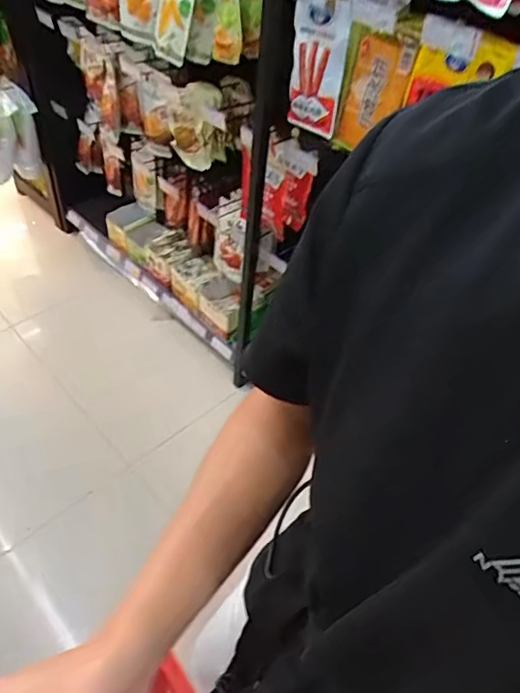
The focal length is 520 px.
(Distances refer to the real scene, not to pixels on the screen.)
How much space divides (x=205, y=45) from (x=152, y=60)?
302 millimetres

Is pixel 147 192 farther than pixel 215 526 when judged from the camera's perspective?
Yes

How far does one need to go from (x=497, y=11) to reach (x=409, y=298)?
29.42 inches

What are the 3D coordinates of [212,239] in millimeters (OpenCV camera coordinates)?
(-168, -375, 1806)

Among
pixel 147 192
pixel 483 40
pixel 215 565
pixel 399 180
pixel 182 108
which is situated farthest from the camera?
pixel 147 192

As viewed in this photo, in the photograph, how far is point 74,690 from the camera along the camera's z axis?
0.315m

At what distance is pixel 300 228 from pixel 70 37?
882 millimetres

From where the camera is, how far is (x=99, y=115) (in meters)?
1.799

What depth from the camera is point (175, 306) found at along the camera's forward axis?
73.78 inches

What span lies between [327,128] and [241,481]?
0.910 meters

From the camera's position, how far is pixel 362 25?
37.18 inches

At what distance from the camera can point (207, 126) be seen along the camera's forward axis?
4.646 feet

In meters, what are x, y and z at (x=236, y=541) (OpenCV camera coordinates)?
(-0.019, 0.154, 0.413)

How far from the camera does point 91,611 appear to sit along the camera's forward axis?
152.9cm

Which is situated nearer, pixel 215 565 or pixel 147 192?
pixel 215 565

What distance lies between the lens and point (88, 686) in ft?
1.047

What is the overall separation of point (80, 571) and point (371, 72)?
1475mm

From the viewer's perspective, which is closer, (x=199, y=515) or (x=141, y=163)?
(x=199, y=515)

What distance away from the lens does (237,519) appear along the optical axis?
1.364ft

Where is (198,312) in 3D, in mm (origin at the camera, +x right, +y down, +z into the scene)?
(-216, -120, 1816)

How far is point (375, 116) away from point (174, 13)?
551mm

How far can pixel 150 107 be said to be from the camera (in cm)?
152.8

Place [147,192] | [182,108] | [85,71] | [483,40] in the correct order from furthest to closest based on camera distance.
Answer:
[147,192] → [85,71] → [182,108] → [483,40]
